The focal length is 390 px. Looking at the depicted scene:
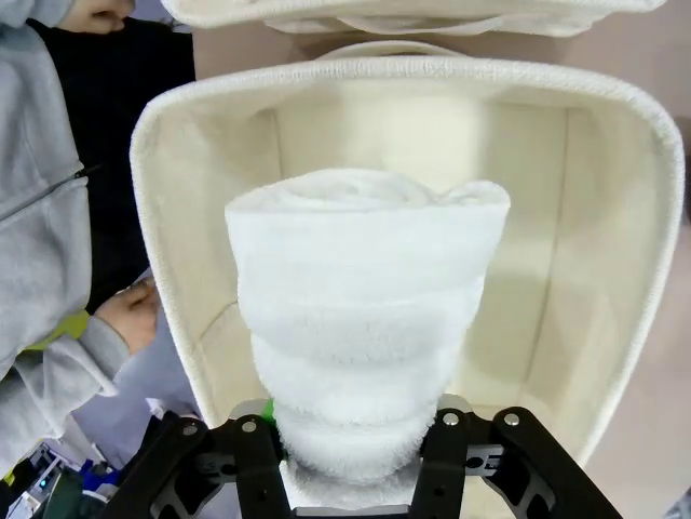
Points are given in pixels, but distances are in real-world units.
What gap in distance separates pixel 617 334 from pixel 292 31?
0.260 metres

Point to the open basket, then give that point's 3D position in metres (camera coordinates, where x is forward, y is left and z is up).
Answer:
(410, 70), at (0.107, -0.020, 0.059)

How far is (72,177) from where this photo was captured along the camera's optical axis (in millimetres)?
315

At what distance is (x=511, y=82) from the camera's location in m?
0.104

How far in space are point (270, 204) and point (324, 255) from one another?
19mm

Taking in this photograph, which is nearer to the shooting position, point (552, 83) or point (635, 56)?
point (552, 83)

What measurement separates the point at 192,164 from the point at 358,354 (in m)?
0.137

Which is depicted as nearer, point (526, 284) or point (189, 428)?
point (189, 428)

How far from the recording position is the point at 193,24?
13.5 centimetres

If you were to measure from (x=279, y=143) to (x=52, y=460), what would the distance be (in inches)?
169.54

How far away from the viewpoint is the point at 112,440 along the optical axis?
236.9 cm

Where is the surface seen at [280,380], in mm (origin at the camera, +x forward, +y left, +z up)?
(106, 18, -32)

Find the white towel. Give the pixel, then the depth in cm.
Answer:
(367, 293), 9.1 cm

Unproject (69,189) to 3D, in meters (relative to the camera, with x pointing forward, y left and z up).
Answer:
(0.312, 0.270, 0.074)

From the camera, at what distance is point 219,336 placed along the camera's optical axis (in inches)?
8.77

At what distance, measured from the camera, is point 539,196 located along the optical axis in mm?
235

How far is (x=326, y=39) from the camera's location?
230 millimetres

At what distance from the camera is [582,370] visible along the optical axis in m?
0.186
